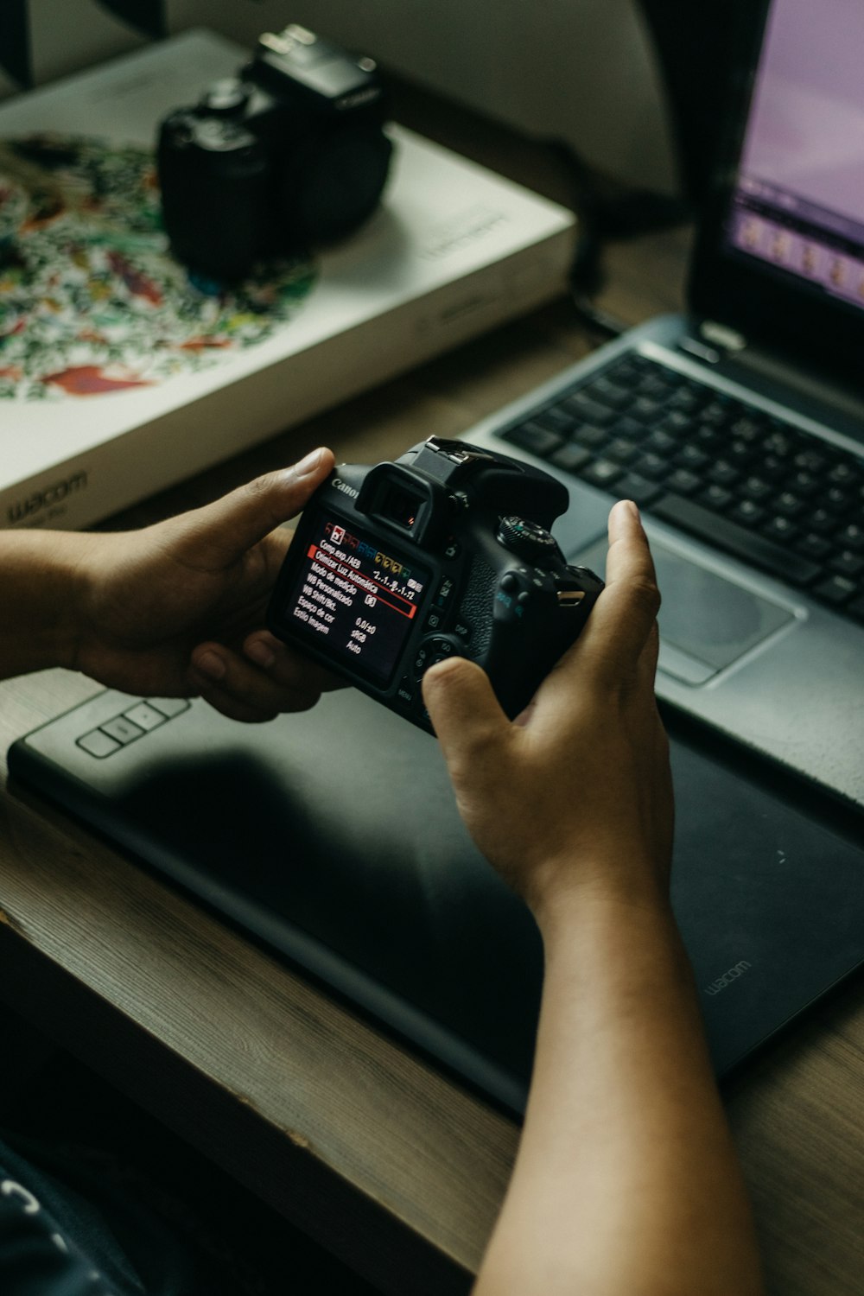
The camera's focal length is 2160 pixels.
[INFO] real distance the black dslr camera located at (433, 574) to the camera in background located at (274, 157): 32 centimeters.
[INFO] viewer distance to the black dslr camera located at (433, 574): 79 centimeters.
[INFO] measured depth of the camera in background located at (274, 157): 103 centimeters.
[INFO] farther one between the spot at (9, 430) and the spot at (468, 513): The spot at (9, 430).
